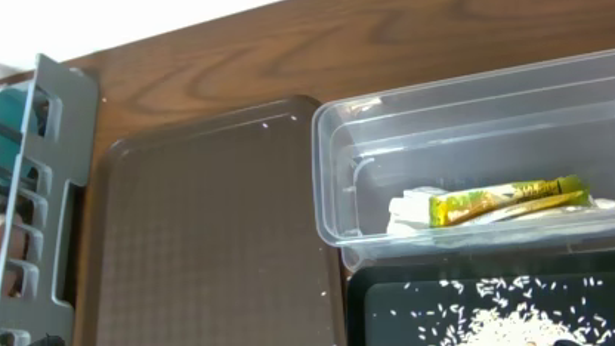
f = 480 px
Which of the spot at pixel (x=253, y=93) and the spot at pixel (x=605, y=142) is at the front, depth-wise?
the spot at pixel (x=605, y=142)
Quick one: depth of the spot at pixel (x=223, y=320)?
19.2in
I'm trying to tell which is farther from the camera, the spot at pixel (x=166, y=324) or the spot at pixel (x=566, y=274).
the spot at pixel (x=166, y=324)
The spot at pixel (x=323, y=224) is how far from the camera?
15.4in
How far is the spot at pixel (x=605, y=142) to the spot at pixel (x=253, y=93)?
14.8in
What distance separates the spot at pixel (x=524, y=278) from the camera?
16.6in
